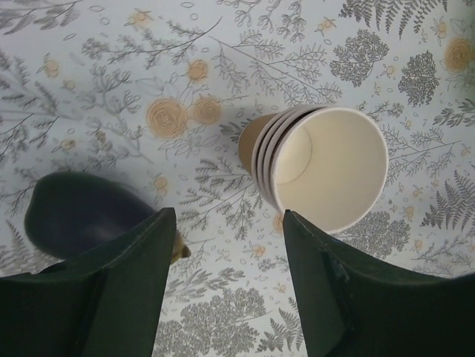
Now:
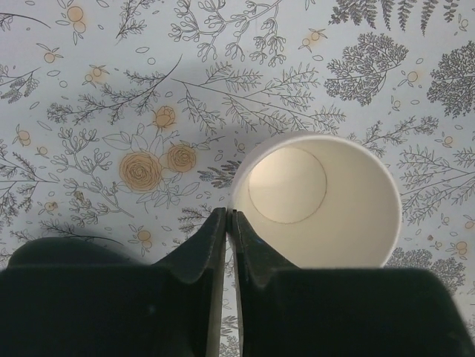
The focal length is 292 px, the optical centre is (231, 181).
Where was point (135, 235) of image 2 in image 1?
[151, 182]
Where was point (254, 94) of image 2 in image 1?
[276, 62]
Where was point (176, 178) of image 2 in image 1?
[199, 129]
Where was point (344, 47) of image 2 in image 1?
[346, 37]
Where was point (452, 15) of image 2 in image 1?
[418, 28]
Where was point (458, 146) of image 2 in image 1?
[414, 129]
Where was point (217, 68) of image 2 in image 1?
[249, 34]
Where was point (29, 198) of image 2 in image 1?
[44, 133]
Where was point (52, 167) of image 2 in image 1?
[77, 103]
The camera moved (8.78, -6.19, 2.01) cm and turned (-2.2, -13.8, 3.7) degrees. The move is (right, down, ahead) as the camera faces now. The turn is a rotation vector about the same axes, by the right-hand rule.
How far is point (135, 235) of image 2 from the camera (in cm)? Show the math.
Same point in image 1: (151, 182)
Lens distortion: small
Without the rotation = (151, 182) rotated by (2.2, 13.8, -3.7) degrees = (223, 174)
Parallax in x = 223 - 135 = 88 px
Pixels from centre = 223 - 231 = -8 px
Depth = (focal length * move right - pixels from centre * move ahead) / parallax = (292 * 8.78 - (-8) * 2.01) / 88 = (2563.76 - (-16.08)) / 88 = 2579.84 / 88 = 29.3 cm
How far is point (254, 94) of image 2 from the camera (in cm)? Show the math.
Same point in image 1: (276, 62)
Lens distortion: small
Without the rotation = (276, 62) rotated by (2.2, 13.8, -3.7) degrees = (345, 35)
Parallax in x = 345 - 254 = 91 px
Pixels from centre = 345 - 231 = 114 px
Depth = (focal length * move right - pixels from centre * move ahead) / parallax = (292 * 8.78 - 114 * 2.01) / 91 = (2563.76 - 229.14) / 91 = 2334.62 / 91 = 25.7 cm
